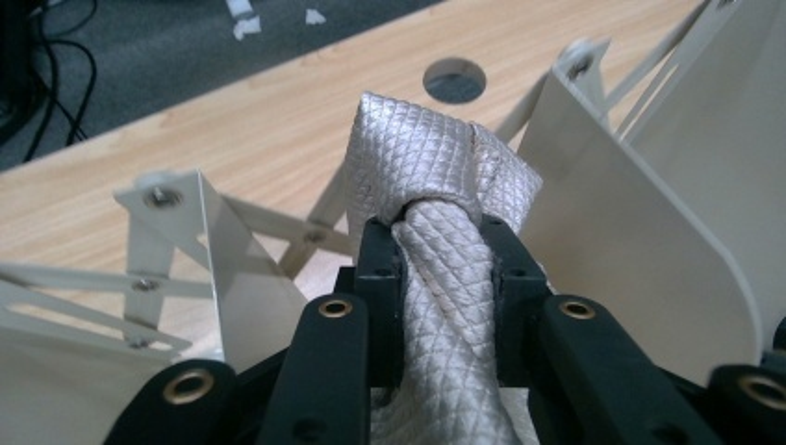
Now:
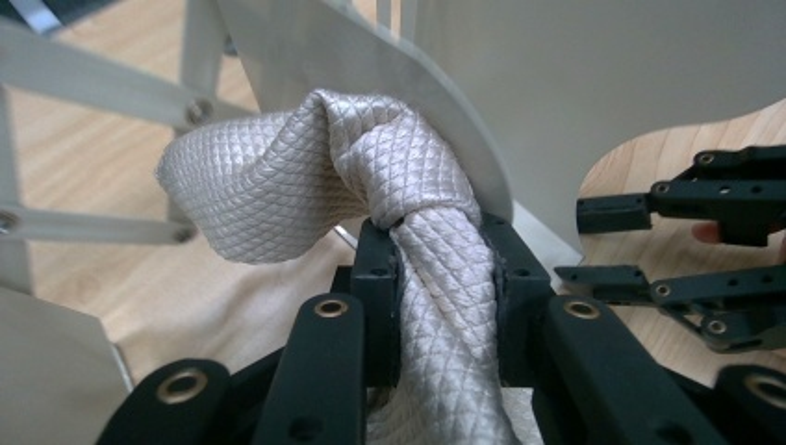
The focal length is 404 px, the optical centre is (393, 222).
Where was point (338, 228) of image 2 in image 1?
hidden
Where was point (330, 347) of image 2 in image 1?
on the gripper
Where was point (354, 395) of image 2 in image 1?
on the gripper
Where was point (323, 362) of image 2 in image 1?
on the gripper
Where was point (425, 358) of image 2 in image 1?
moved
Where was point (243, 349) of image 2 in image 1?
hidden
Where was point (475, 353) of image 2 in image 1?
moved
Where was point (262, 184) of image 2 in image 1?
hidden
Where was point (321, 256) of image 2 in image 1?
hidden
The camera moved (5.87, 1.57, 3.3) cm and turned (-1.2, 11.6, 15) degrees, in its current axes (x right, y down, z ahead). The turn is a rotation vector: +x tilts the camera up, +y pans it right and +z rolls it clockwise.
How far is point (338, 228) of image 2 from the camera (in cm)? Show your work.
In image 1: hidden, so can't triangulate
Estimated depth ~ 22.2 cm
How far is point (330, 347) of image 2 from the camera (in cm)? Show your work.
In image 1: it moves with the camera, so can't triangulate
Estimated depth ~ 6.2 cm
